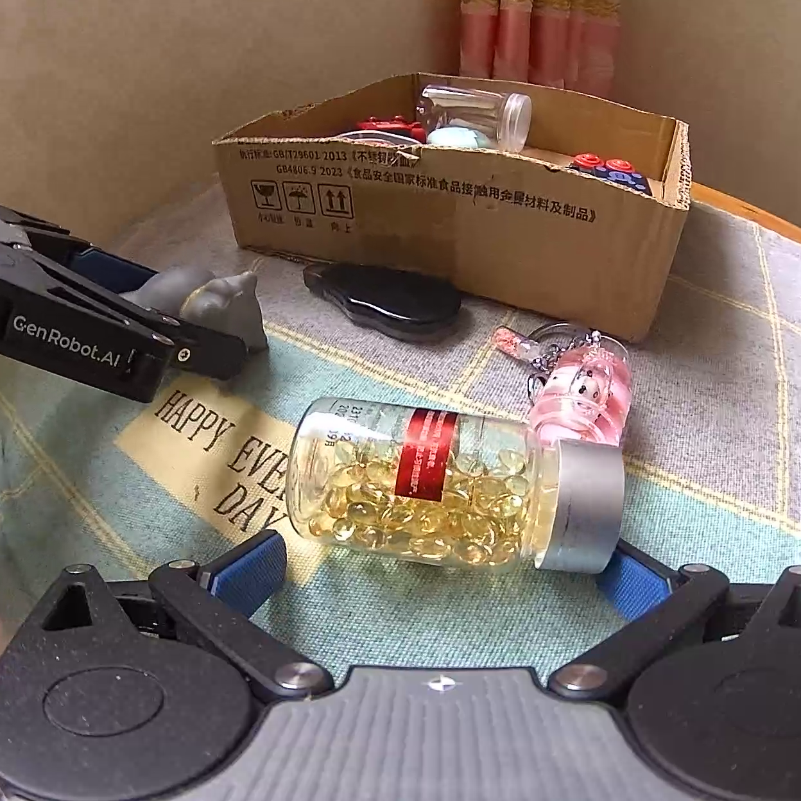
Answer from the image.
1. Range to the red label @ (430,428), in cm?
Its depth is about 12.8 cm.
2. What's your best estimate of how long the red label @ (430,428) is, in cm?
Around 2.5 cm, longest side.
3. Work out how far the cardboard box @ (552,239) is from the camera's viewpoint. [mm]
193 mm.
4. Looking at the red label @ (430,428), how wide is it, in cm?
1.2 cm wide.
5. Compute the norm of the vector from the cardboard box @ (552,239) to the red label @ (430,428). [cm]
It comes to 11.6 cm.
